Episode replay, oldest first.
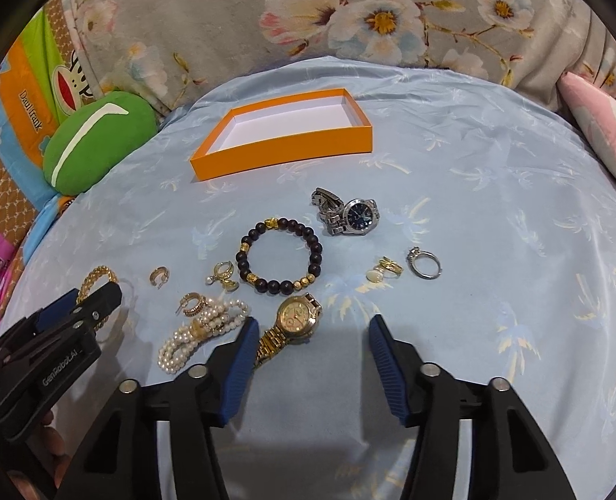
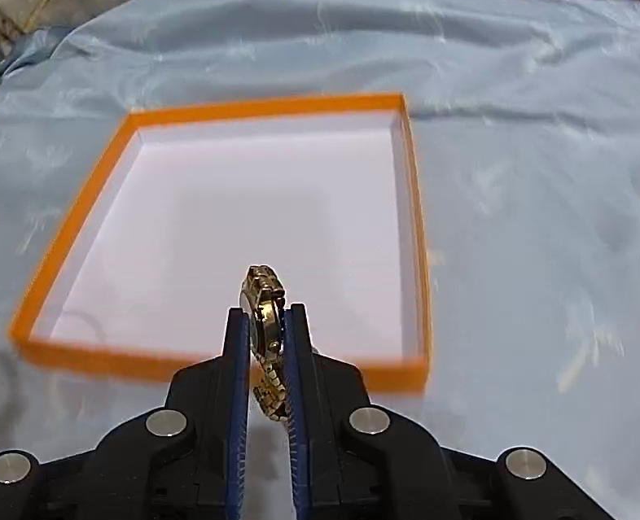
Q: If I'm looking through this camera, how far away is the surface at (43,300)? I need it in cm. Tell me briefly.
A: About 25.4 cm.
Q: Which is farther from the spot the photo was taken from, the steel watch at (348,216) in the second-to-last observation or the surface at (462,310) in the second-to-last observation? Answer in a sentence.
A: The steel watch at (348,216) in the second-to-last observation, it's more distant.
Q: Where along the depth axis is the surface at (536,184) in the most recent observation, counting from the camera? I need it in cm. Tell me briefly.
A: 30.0 cm.
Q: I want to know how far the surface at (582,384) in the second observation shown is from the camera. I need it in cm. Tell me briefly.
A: Maybe 21.3 cm.
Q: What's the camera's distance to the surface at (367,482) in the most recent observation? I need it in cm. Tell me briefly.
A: Somewhere near 6.9 cm.
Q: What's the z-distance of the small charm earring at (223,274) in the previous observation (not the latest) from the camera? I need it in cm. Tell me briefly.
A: 16.3 cm, roughly.
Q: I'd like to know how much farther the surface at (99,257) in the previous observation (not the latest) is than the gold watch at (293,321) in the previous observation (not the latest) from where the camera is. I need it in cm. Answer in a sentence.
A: My estimate is 9.0 cm.
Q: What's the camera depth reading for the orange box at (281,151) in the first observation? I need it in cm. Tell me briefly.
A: Roughly 25.1 cm.
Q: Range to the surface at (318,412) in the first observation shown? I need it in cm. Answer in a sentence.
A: I'd estimate 9.9 cm.
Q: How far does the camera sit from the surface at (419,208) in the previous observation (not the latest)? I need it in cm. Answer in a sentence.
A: The camera is 18.1 cm from the surface at (419,208) in the previous observation (not the latest).
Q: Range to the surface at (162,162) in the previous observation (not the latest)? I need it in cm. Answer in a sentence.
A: The surface at (162,162) in the previous observation (not the latest) sits about 36.7 cm away.
